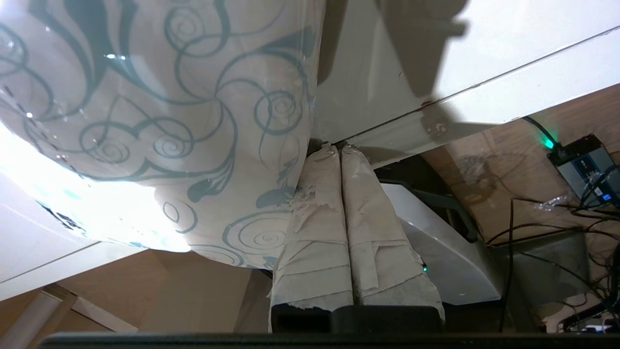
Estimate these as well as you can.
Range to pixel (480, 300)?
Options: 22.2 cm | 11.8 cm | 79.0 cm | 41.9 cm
79.0 cm

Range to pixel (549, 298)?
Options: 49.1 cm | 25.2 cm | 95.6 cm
95.6 cm

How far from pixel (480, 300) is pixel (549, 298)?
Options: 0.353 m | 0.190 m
0.353 m

